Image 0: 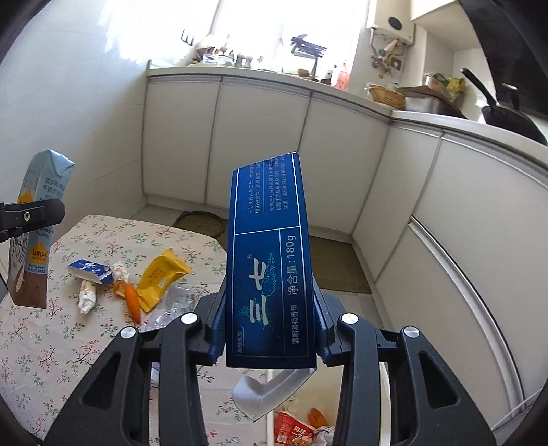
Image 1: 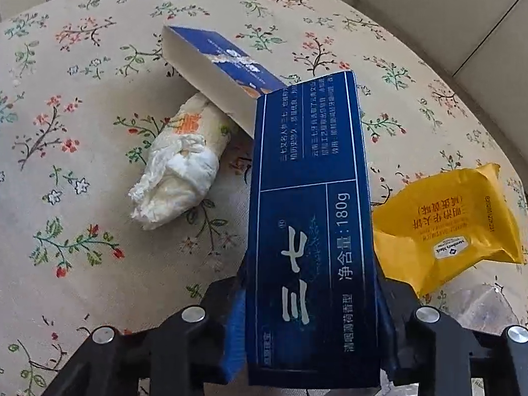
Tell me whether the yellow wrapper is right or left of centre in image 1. right
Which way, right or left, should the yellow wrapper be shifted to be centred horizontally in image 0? right
